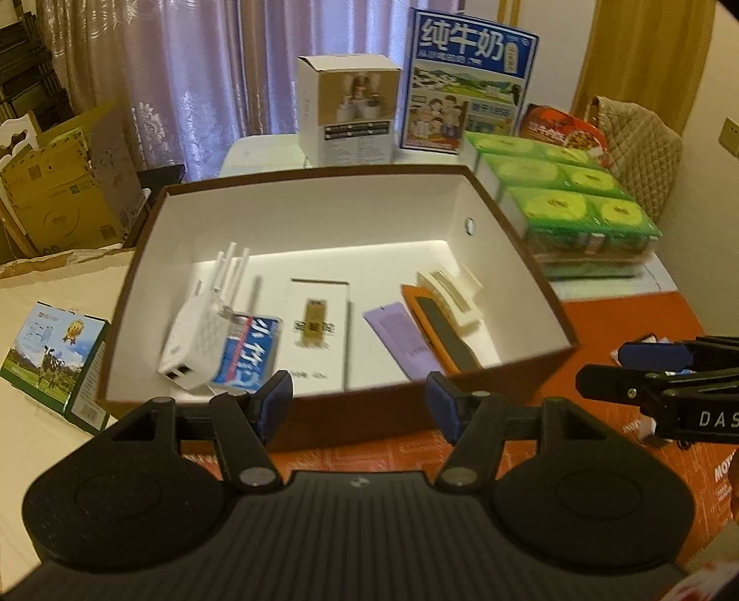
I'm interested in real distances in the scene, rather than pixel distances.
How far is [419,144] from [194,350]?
54.8cm

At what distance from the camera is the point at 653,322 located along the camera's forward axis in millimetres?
376

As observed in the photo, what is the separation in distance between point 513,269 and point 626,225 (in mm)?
241

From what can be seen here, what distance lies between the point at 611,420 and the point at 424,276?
10.88 inches

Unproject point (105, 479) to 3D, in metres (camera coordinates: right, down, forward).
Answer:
(-0.052, 0.038, 0.048)

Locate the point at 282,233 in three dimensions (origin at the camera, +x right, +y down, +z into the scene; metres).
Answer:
(-0.091, -0.071, 0.396)

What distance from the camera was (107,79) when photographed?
3.299 feet

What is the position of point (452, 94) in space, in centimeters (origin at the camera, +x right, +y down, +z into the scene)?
(16.6, -35.7, 52.9)

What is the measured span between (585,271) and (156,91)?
1.672 meters

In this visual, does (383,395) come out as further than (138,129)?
No

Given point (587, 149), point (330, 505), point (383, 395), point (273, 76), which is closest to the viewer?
point (330, 505)

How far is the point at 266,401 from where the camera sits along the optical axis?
106mm

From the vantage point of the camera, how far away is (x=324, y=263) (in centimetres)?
41.5

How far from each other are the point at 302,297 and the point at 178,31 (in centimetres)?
143.0

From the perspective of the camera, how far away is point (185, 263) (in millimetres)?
374

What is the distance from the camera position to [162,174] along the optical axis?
1.343m

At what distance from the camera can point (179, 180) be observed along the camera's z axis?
4.459ft

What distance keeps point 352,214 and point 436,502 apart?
1.200 ft

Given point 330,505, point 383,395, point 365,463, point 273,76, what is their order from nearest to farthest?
point 330,505
point 383,395
point 365,463
point 273,76

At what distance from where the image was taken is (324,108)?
17.80 inches

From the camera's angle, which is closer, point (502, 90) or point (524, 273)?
point (524, 273)

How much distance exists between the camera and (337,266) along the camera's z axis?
1.355 ft

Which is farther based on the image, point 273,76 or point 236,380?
point 273,76
